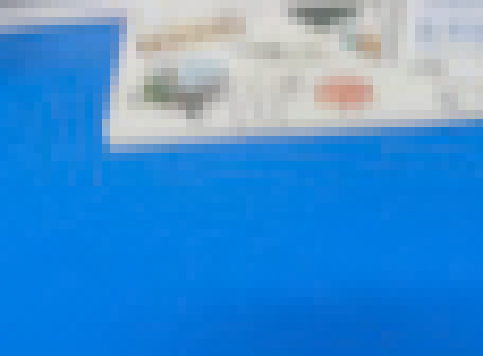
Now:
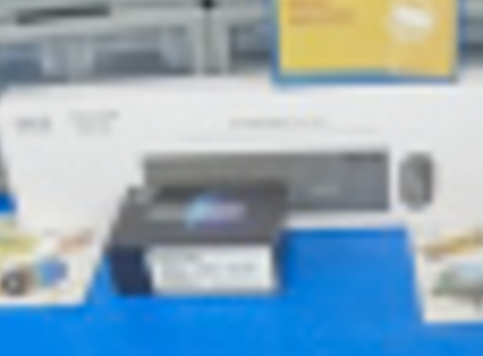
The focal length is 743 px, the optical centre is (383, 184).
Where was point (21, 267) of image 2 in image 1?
out of view
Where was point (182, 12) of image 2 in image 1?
out of view
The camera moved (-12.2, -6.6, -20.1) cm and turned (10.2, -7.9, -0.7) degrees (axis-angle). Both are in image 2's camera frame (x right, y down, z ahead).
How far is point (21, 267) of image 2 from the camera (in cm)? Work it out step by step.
In image 1: out of view, so can't triangulate
Estimated depth ≈ 63.9 cm
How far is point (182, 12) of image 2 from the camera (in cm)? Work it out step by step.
In image 1: out of view, so can't triangulate
Estimated depth ≈ 64.6 cm
